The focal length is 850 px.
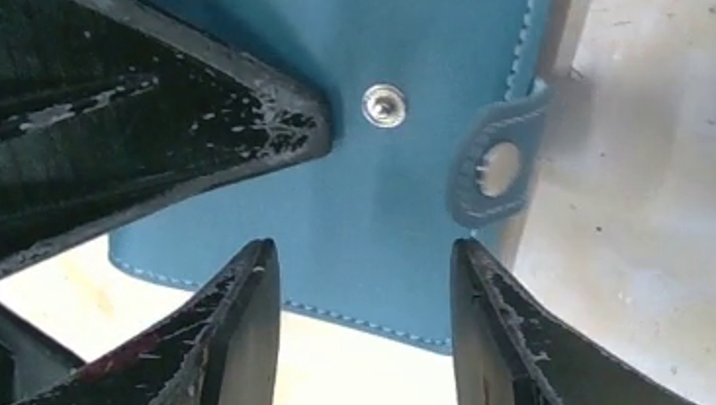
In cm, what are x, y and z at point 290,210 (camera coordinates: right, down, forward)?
(-1.4, 0.1, 17.5)

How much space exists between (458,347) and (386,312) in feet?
0.146

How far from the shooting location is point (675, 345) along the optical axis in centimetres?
15.7

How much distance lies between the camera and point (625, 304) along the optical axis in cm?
16.1

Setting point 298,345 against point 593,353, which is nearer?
point 593,353

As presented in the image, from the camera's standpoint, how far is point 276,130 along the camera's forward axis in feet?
0.523

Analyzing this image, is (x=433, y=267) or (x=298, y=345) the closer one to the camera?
(x=433, y=267)

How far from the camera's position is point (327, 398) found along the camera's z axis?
22.0cm

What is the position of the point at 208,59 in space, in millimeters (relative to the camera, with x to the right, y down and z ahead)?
(-26, -25, 149)

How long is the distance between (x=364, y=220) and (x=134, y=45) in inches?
2.23

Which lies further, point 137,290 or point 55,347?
point 55,347

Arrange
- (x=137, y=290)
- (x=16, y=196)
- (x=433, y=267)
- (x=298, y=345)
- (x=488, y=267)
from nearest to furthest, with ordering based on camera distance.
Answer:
1. (x=488, y=267)
2. (x=16, y=196)
3. (x=433, y=267)
4. (x=298, y=345)
5. (x=137, y=290)

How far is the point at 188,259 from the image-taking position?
18.5 centimetres

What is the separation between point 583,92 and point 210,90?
0.225 feet

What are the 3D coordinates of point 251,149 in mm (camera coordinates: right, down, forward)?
(-20, -10, 159)

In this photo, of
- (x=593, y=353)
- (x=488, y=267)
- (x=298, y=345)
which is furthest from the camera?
(x=298, y=345)

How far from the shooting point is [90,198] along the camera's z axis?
0.505ft

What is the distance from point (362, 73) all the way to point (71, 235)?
0.197 feet

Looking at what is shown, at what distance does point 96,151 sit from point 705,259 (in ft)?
0.359

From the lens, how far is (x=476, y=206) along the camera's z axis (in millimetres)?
152

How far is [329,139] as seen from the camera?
16.4 cm

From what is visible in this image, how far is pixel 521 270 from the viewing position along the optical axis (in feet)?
0.570

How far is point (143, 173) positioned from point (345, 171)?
0.039 metres
